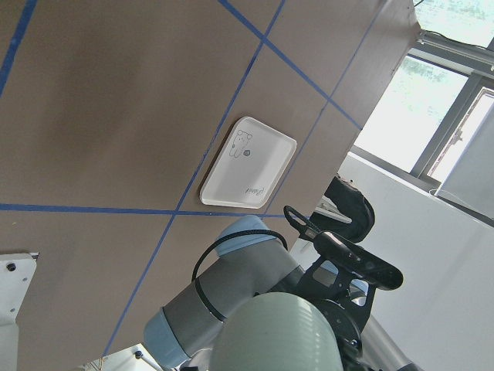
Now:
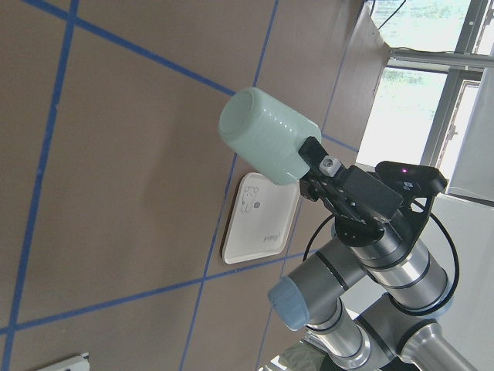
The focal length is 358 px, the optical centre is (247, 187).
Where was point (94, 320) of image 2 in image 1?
[51, 222]
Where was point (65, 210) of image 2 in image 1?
[39, 93]
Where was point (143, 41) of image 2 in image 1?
out of view
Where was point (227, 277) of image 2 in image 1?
[200, 217]
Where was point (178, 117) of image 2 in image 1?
[183, 28]
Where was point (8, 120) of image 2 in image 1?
out of view
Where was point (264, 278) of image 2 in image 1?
hidden
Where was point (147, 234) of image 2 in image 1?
[124, 148]
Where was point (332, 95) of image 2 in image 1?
[350, 60]
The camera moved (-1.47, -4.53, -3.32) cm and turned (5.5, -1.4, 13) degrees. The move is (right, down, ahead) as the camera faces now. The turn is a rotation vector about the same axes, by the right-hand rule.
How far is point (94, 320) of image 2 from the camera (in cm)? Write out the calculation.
Same point in image 1: (51, 222)
Lens distortion: small
Corrected for the turn = (51, 222) rotated by (-5.5, 1.4, -13) degrees = (75, 299)
Shift in y = 299 - 320 = -21 px
Pixels from centre = 299 - 187 = 112 px
Depth = (focal length * move down - pixels from centre * move ahead) / shift = (358 * (-4.53) - 112 * (-3.32)) / (-21) = (-1621.74 - (-371.84)) / (-21) = -1249.9 / (-21) = 59.5 cm
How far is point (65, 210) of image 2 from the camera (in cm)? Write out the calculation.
Same point in image 1: (39, 93)
Lens distortion: small
Corrected for the turn = (39, 93) rotated by (-5.5, 1.4, -13) degrees = (42, 176)
Shift in y = 176 - 210 = -34 px
Pixels from centre = 176 - 187 = -11 px
Depth = (focal length * move down - pixels from centre * move ahead) / shift = (358 * (-4.53) - (-11) * (-3.32)) / (-34) = (-1621.74 - 36.52) / (-34) = -1658.26 / (-34) = 48.8 cm
